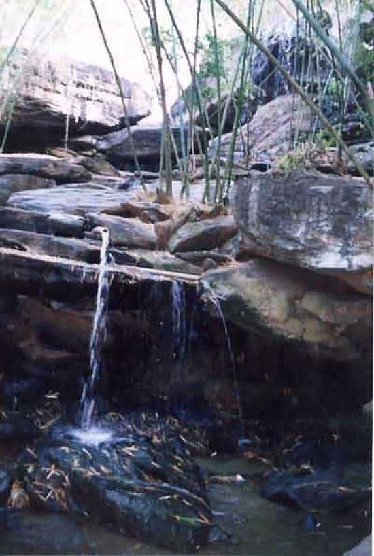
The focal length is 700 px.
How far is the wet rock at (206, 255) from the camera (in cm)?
412.5
